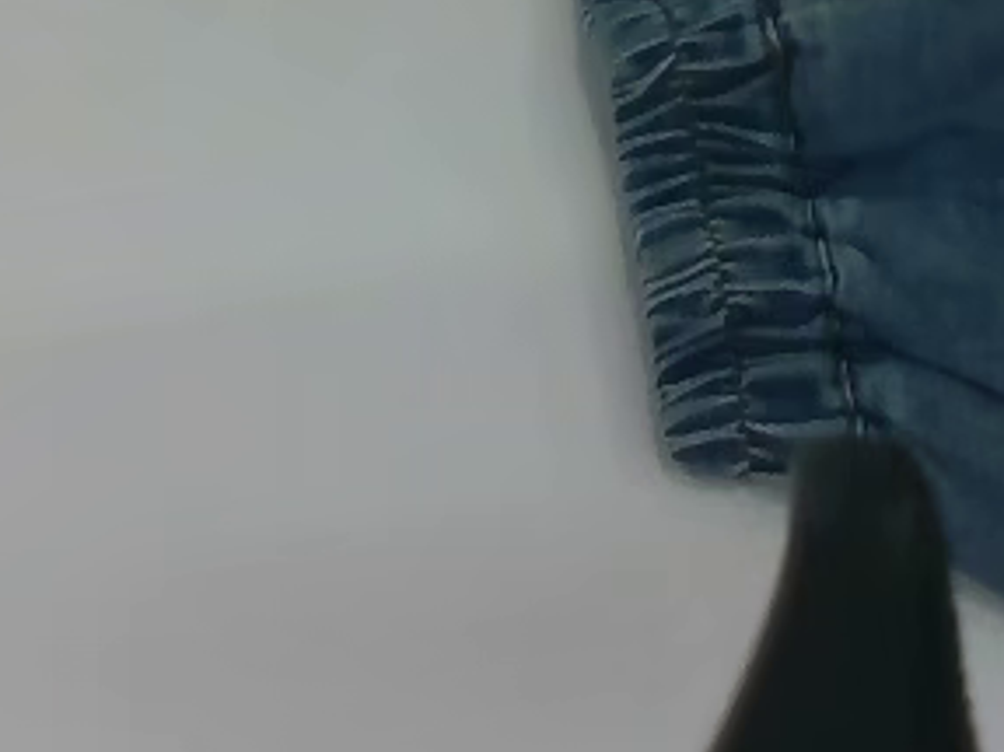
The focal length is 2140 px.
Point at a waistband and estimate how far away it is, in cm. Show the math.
Location: (701, 134)
Edge pixels: (606, 78), (778, 45)
Size in pixels = √((778 − 606)² + (78 − 45)²) = 175 px
True size ≈ 4.3 cm
Depth = focal length × true size ÷ size in pixels = 2140 × 4.3 ÷ 175 = 52.6 cm
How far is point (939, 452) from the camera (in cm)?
46.3
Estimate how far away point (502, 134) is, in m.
0.528
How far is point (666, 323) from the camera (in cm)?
48.2
